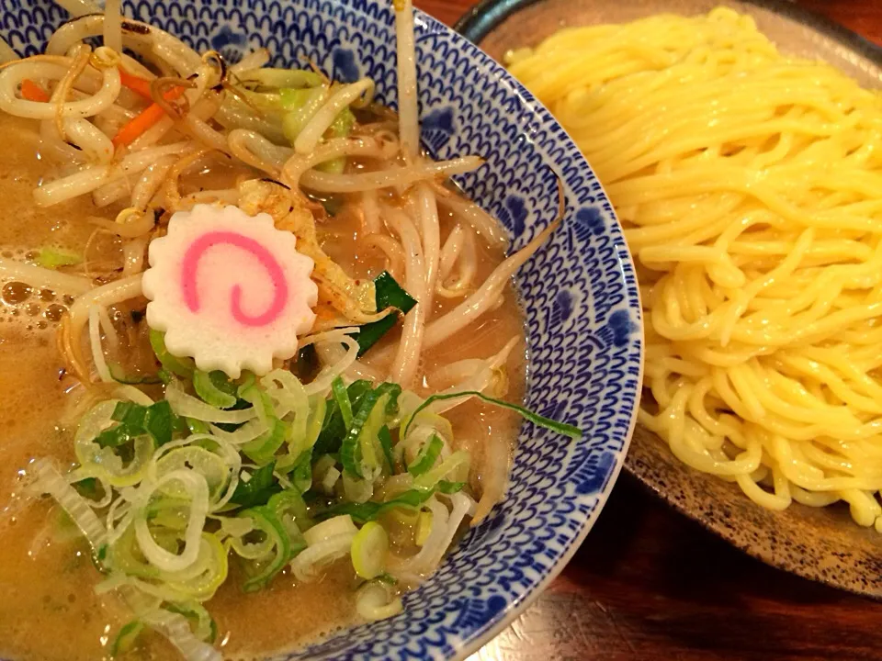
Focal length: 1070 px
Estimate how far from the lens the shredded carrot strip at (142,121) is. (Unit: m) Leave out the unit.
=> 0.296
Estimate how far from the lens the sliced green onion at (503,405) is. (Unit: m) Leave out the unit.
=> 0.264
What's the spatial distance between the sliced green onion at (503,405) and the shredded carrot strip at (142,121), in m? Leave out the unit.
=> 0.128
